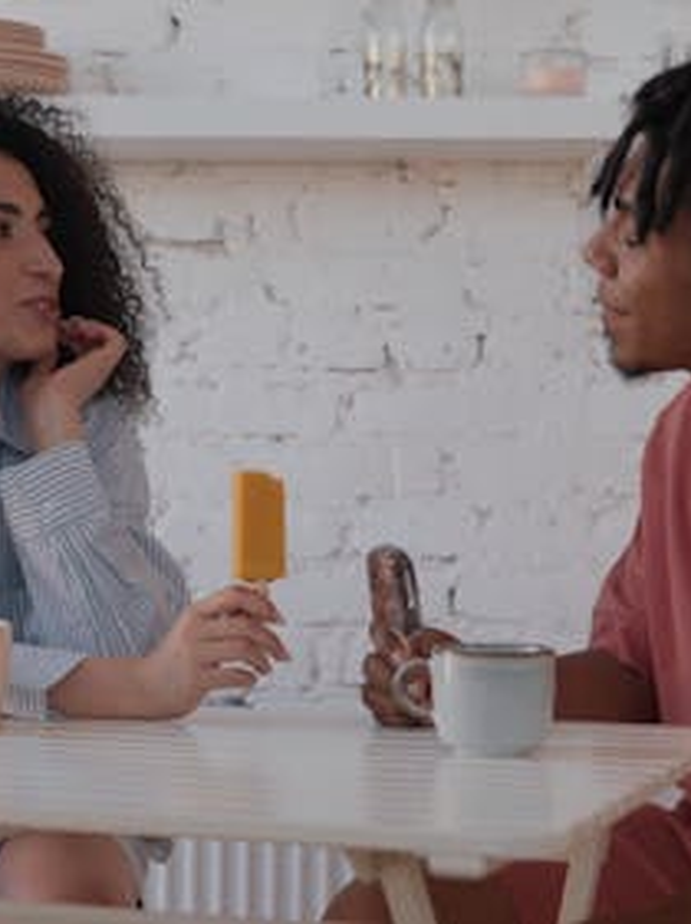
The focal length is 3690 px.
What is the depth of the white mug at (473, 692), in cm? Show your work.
Opposite edges: (390, 688), (556, 688)
Physical size ≈ 10.9 cm
Size in the image = 556 − 390 = 166 px
Distance = focal length × physical size ÷ size in the image = 3690 × 10.9 ÷ 166 = 242.3 cm
